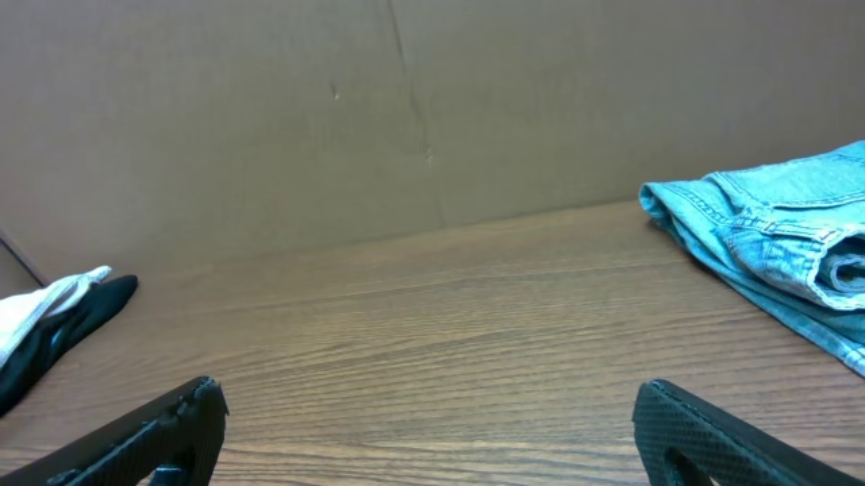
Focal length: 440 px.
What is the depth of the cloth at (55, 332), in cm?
60.5
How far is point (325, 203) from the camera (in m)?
0.661
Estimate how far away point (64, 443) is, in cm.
41.3
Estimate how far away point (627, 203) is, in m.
0.579
